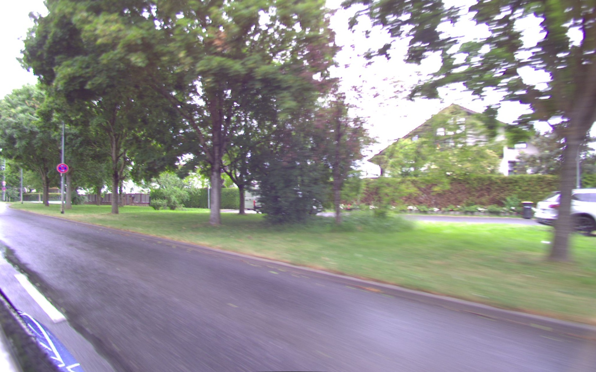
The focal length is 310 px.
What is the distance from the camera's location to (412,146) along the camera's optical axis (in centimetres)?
1208

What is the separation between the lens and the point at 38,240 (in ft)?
35.2

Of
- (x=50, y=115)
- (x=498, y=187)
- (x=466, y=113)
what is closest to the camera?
(x=466, y=113)

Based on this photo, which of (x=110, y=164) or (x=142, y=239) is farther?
(x=110, y=164)

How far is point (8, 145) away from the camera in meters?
23.9

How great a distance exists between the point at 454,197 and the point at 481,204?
74.6 inches

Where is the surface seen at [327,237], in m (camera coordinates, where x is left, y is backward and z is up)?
(-1.09, -9.86, -1.62)

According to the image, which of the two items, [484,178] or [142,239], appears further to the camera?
[484,178]

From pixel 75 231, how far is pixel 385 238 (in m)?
12.6

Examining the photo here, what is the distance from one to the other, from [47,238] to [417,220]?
43.6ft

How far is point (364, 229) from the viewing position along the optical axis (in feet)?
34.4

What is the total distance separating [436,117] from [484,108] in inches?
109

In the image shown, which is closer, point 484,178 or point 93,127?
point 93,127

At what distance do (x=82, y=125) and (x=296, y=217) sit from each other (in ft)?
48.1

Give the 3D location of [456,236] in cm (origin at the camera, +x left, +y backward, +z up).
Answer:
(-546, -1035, -169)

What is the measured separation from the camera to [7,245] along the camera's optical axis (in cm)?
951

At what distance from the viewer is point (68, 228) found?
14245 mm

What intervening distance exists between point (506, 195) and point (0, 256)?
88.4ft

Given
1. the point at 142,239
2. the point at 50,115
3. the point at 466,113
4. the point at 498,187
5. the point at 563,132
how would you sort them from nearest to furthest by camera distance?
the point at 563,132, the point at 142,239, the point at 466,113, the point at 50,115, the point at 498,187

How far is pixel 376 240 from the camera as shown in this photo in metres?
9.04

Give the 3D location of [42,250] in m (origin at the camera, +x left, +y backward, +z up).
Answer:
(6.97, -8.62, -1.77)

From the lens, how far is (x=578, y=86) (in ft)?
17.9

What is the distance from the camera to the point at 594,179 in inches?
787
